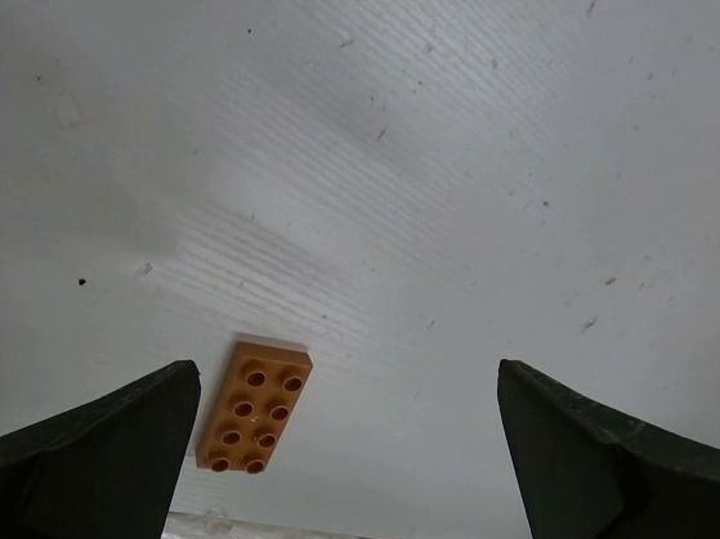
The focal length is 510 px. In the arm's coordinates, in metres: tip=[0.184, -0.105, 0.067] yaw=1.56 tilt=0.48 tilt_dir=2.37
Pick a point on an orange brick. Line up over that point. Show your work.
Orange brick: pixel (254, 407)
Spot straight below the gripper: (297, 282)
Gap right in the picture ≈ -0.024 m
Gap up in the picture ≈ -0.048 m
Picture right, in the arm's axes = (cos(yaw), sin(yaw)) = (cos(1.56), sin(1.56)) = (0.011, 1.000)
Picture up, in the arm's axes = (-sin(yaw), cos(yaw)) = (-1.000, 0.011)
Move = gap right · picture right + gap up · picture up = -0.024 · (0.011, 1.000) + (-0.048) · (-1.000, 0.011) = (0.048, -0.025) m
New position = tip + move = (0.184, -0.105) + (0.048, -0.025) = (0.232, -0.130) m
Distance to move = √(0.048² + (-0.025)²) = 0.054 m
Lined up already (within 0.02 m)? 0.054 ≥ 0.02, so no
